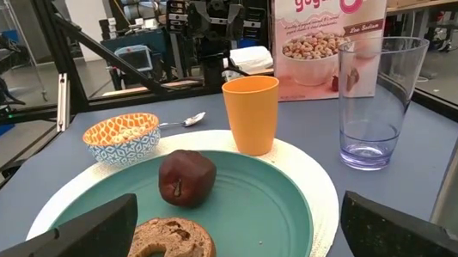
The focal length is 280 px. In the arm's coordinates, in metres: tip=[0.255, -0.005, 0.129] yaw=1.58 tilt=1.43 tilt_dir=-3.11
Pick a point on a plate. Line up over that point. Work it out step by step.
Plate: pixel (238, 206)
Going straight down, the gripper lands: below the picture
Error right in the picture ≈ -0.002 m
Error up in the picture ≈ 0.161 m
Picture right, in the arm's axes = (cos(yaw), sin(yaw)) = (cos(1.58), sin(1.58)) = (-0.009, 1.000)
Picture up, in the arm's axes = (-sin(yaw), cos(yaw)) = (-1.000, -0.009)
Move = error right * picture right + error up * picture up = -0.002 * (-0.009, 1.000) + 0.161 * (-1.000, -0.009) = (-0.161, -0.003) m
Target = tip + move = (0.255, -0.005) + (-0.161, -0.003) = (0.094, -0.008) m
Length of the move = sqrt((-0.161)^2 + (-0.003)^2) = 0.161 m
Lined up to begin with (within 0.02 m)? 0.161 >= 0.02, so no
